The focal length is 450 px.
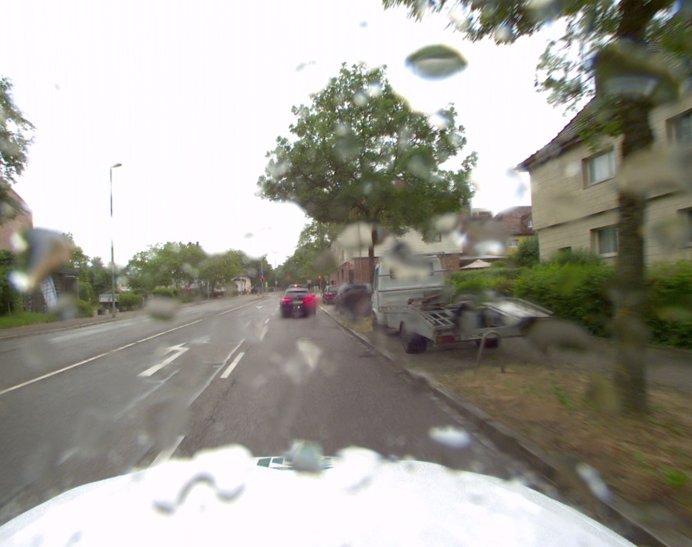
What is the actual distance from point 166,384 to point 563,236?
1769 cm

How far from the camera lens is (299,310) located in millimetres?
22813

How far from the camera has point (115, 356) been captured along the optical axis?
970cm

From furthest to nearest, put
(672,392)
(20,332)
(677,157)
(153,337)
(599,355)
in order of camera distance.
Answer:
(20,332)
(677,157)
(153,337)
(599,355)
(672,392)

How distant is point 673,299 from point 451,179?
10.2 meters

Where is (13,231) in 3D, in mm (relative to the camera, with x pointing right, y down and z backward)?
(-29295, -3645, -36249)

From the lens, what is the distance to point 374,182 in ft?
48.0

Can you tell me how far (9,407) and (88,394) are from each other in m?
1.03

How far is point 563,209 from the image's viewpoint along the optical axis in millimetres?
19581

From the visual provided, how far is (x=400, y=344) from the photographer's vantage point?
36.0 ft

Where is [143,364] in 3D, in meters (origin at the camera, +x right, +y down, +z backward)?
(-4.19, 1.82, -8.72)

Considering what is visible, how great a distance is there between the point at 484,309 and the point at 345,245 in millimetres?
36049

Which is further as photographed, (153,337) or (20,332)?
(20,332)

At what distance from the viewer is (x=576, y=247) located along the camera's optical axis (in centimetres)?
1913

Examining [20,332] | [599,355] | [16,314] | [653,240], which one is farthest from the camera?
[16,314]

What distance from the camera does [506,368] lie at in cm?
718

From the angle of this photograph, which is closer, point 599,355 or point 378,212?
point 599,355

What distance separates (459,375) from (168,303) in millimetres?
47975

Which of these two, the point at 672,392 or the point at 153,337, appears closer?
the point at 672,392

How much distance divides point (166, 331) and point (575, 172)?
648 inches

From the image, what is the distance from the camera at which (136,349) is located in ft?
35.4

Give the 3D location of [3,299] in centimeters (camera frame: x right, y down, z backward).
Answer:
(-2031, 149, -2422)

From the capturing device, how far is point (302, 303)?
22.8 meters
